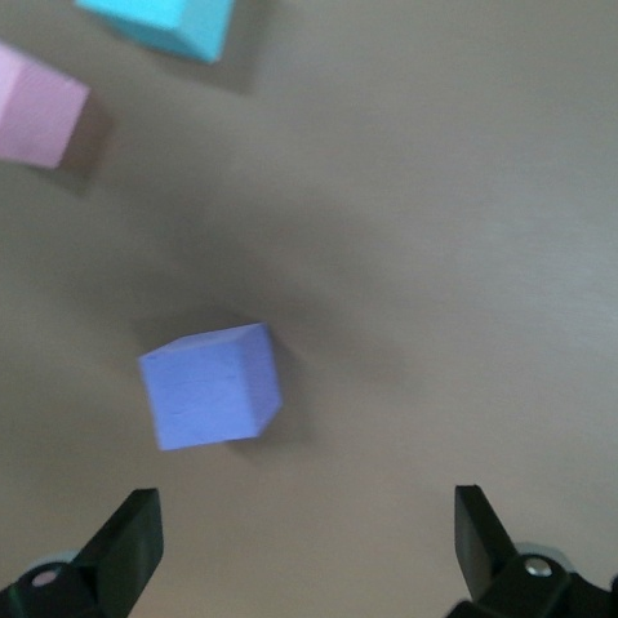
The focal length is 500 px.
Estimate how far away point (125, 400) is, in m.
0.360
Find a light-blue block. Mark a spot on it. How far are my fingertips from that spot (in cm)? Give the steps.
Where the fingertips would meet: pixel (309, 493), depth ≈ 16.4 cm
Light-blue block: pixel (212, 383), depth ≈ 28.1 cm
Ahead = object depth - fingertip depth = 28.1 - 16.4 = 11.7 cm
Right of the fingertips ≈ -6.3 cm
Down from the fingertips ≈ -1.9 cm
Distance = sqrt(ahead^2 + right^2 + down^2) = sqrt(11.7^2 + (-6.3)^2 + (-1.9)^2) = 13.4 cm
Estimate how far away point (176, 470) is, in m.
0.363
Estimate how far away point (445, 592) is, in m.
0.350
